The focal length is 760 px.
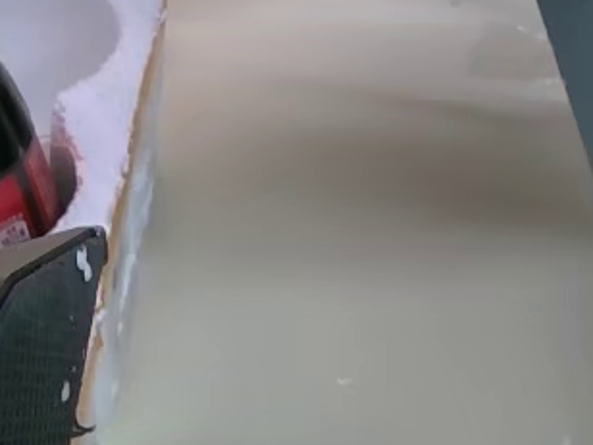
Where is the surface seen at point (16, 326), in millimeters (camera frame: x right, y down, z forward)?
(-27, 10, 75)

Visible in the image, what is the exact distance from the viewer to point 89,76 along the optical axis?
277 mm

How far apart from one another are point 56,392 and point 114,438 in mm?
215

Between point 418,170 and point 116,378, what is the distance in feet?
0.610

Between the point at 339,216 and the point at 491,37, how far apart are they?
19.2 cm

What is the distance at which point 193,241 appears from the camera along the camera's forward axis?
347 millimetres

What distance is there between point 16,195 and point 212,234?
0.134 metres

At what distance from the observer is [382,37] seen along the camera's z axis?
0.462m

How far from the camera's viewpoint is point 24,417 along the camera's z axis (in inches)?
2.95

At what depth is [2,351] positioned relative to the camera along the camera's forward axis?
0.071 meters

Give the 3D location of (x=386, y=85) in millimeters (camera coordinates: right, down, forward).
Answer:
(51, -79, 434)

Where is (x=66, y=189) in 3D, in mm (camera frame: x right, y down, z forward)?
(-75, -11, 246)

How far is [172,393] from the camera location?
0.981 feet

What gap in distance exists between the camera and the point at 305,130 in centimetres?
40.2

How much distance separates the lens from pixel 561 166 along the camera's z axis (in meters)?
0.409

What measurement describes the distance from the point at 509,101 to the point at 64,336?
391 mm

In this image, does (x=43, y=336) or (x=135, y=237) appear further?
(x=135, y=237)

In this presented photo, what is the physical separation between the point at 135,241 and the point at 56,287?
248 mm

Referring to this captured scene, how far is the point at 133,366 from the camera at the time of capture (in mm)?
304
